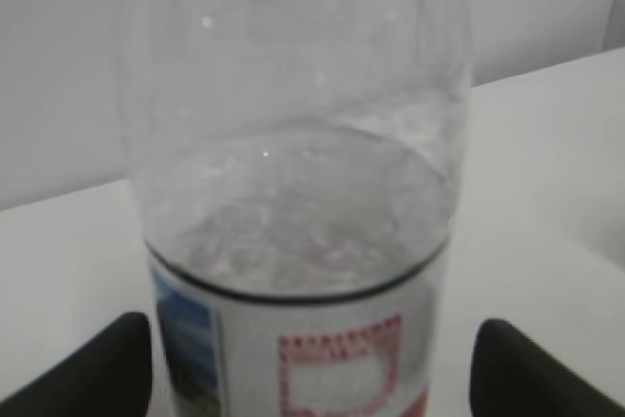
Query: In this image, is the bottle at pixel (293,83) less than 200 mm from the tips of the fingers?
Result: No
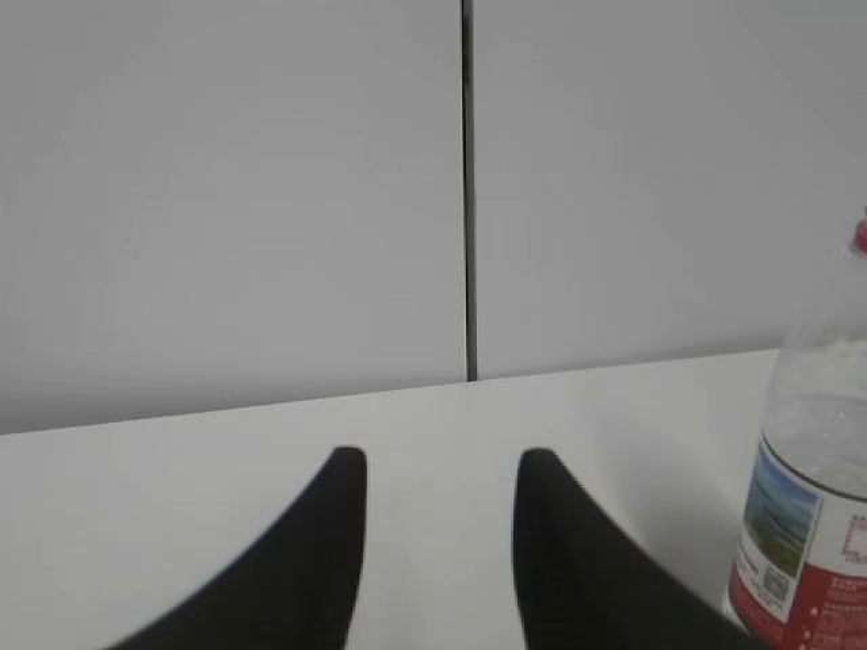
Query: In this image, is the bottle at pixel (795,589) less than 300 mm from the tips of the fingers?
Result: Yes
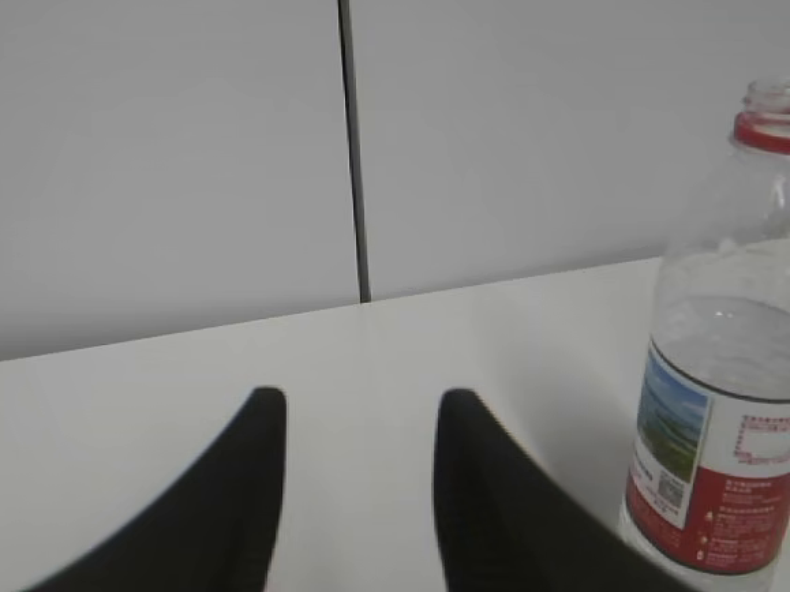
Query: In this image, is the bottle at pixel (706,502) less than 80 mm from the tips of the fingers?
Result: No
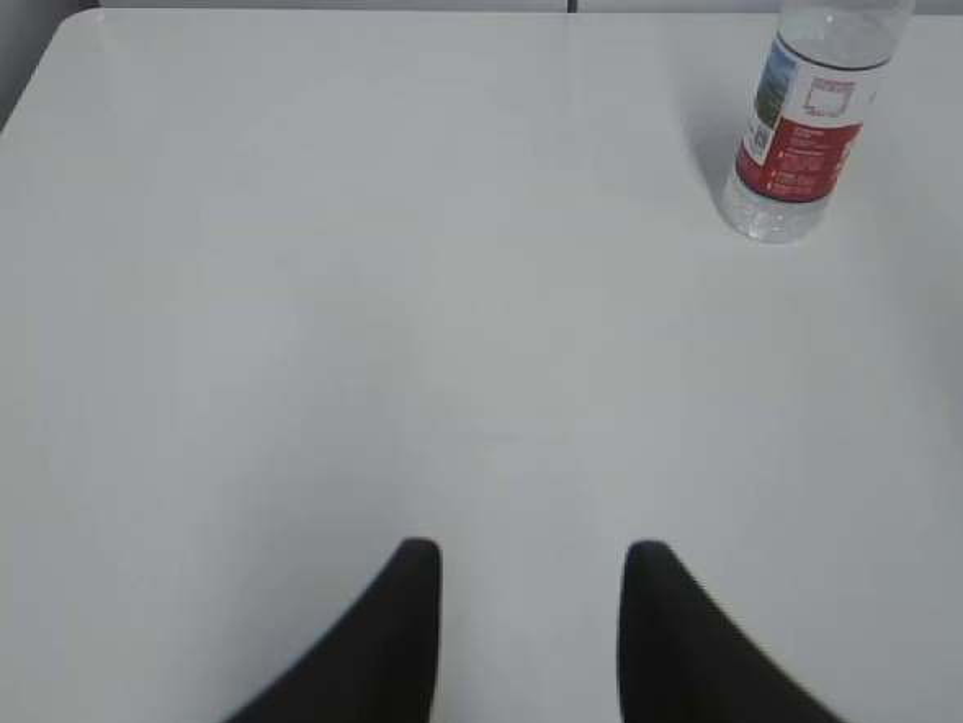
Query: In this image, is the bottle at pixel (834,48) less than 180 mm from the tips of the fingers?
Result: No
